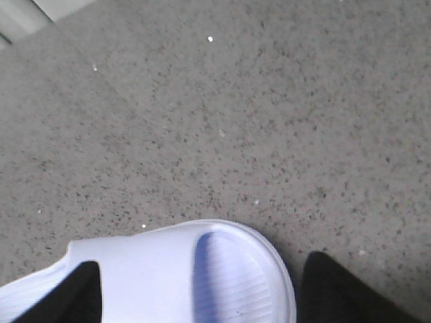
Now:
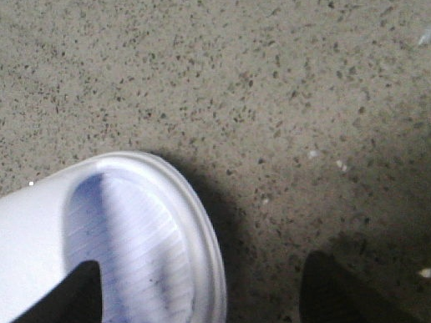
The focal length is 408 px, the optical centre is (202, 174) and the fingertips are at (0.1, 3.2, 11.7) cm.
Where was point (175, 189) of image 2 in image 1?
[270, 255]
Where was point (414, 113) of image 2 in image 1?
out of view
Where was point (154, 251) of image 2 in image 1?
[243, 292]
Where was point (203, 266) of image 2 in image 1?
[283, 308]
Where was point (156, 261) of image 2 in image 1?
[244, 299]
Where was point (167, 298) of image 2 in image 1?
out of view
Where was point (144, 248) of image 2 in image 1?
[235, 289]
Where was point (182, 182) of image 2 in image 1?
[274, 251]
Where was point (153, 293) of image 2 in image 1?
[238, 320]
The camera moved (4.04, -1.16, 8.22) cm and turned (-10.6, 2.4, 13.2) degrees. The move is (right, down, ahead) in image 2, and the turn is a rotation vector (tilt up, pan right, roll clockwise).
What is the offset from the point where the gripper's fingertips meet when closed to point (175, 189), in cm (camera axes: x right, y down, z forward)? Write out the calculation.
In image 1: (270, 255)
Lens distortion: small
With the camera's turn undone = (270, 255) rotated by (10.6, -2.4, -13.2) degrees = (259, 164)
Parallax in x = 259 - 175 = 84 px
Pixels from centre = 259 - 202 = 57 px
Depth = (focal length × move right - pixels from centre × move ahead) / parallax = (408 × 4.04 - 57 × 8.22) / 84 = (1648.32 - 468.54) / 84 = 1179.78 / 84 = 14.0 cm
Right of the camera = (x - centre x) × depth / focal length = (175 - 202) × 14.0 / 408 = -0.9 cm
Down from the camera = (y - centre y) × depth / focal length = (189 - 174) × 14.0 / 408 = 0.5 cm
Offset = (right, down, depth) - fingertips = (-0.9, 0.5, 14.0) - (0.1, 3.2, 11.7) = (-1.0, -2.7, 2.3) cm
Would closing now pinch that exact spot? no
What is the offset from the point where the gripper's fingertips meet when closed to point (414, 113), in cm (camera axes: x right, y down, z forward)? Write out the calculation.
In image 1: out of view, so can't triangulate
Estimated depth ≈ 13.7 cm
Right of the camera = (x - centre x) × depth / focal length = (414 - 202) × 13.7 / 408 = 7.1 cm
Down from the camera = (y - centre y) × depth / focal length = (113 - 174) × 13.7 / 408 = -2.0 cm
Offset = (right, down, depth) - fingertips = (7.1, -2.0, 13.7) - (0.1, 3.2, 11.7) = (7.0, -5.2, 2.0) cm
Would closing now pinch that exact spot? no
